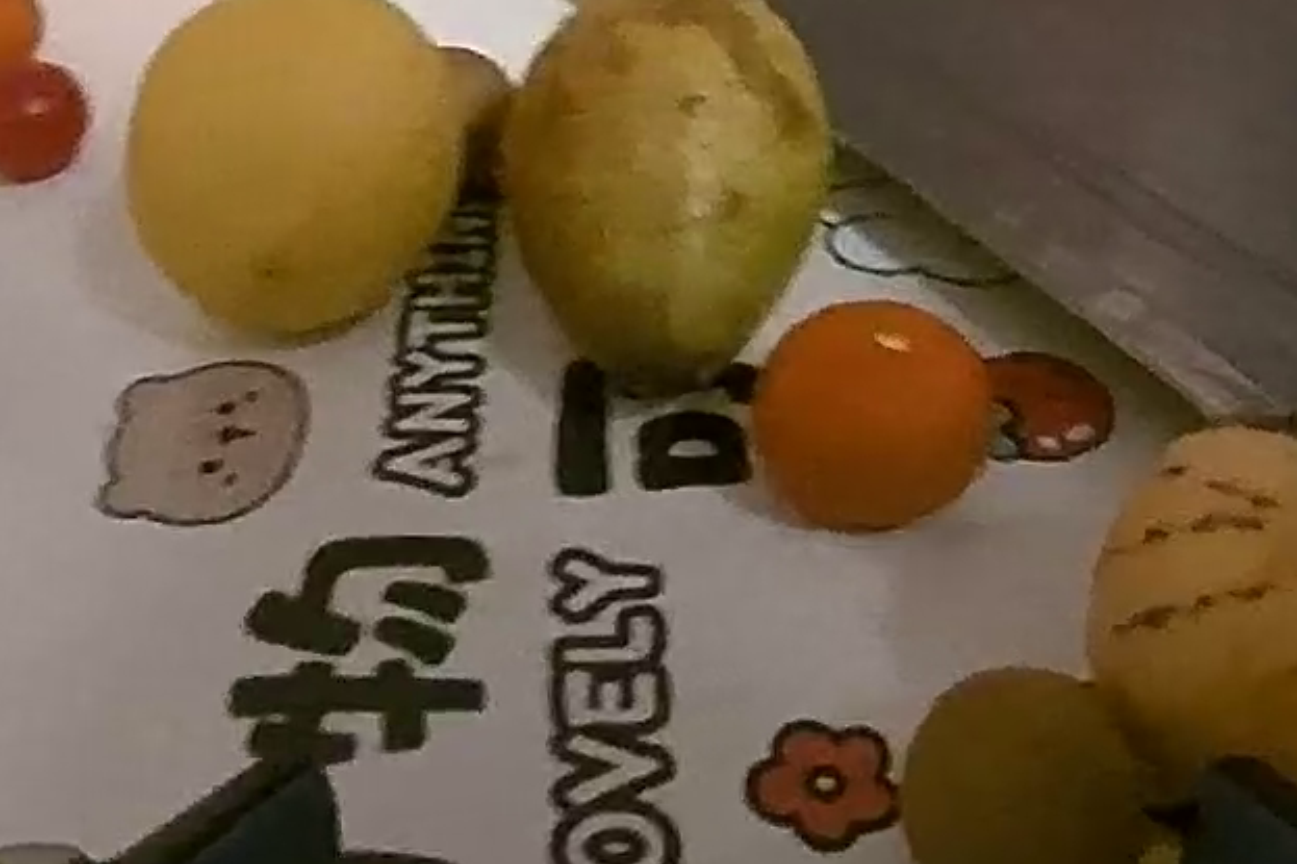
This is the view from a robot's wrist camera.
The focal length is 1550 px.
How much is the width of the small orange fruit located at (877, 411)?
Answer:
34mm
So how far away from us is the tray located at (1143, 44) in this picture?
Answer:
342mm
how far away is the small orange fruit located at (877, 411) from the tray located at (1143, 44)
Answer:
174mm
